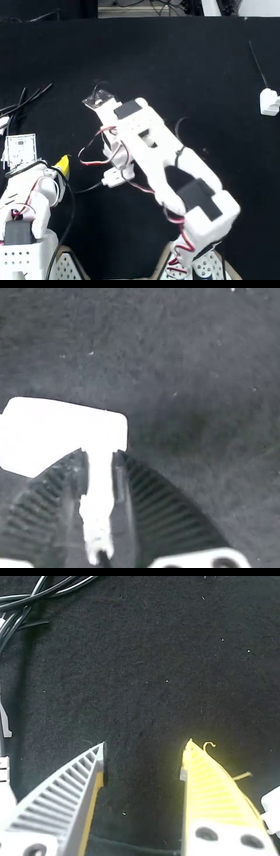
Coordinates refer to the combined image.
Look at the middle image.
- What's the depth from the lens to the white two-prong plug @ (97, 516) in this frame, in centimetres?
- 12.7 centimetres.
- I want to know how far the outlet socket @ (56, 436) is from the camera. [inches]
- 5.2 inches.
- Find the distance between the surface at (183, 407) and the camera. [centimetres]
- 13.4 centimetres.
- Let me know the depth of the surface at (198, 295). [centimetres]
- 11.0 centimetres.
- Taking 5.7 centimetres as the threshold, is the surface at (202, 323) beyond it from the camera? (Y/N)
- Y.
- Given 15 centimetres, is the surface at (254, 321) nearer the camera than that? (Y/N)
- Y.
